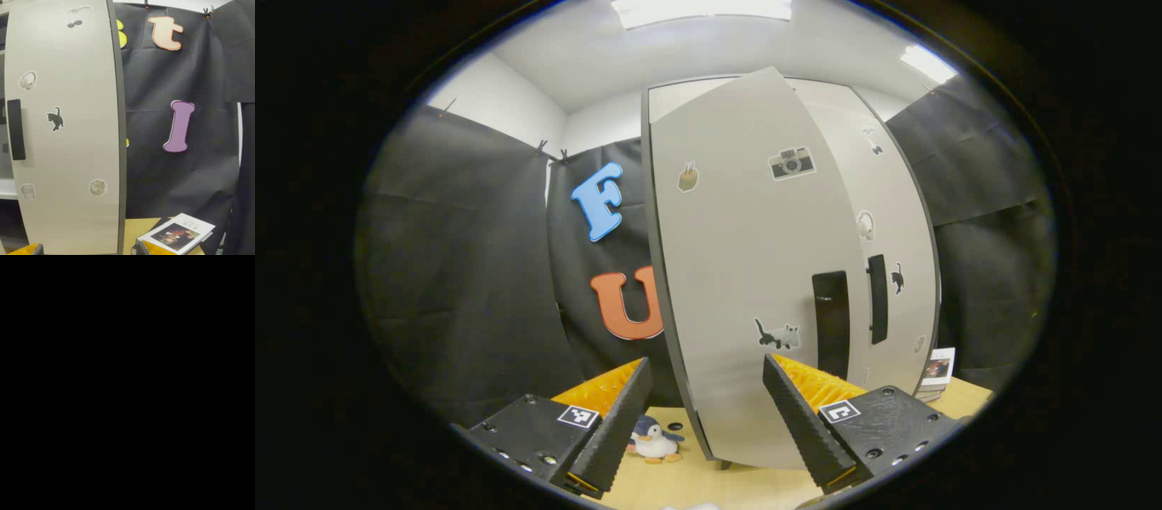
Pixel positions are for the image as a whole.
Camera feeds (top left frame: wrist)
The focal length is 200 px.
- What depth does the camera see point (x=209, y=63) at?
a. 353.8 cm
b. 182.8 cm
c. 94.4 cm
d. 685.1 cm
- c
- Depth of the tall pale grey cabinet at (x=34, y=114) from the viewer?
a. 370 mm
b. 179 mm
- a
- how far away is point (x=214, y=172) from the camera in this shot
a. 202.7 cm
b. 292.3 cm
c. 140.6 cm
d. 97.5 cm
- d
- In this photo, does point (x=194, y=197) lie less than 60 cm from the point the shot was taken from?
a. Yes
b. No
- b
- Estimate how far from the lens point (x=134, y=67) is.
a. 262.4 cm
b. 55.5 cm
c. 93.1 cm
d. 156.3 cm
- c
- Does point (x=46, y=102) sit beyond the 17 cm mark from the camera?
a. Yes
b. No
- a
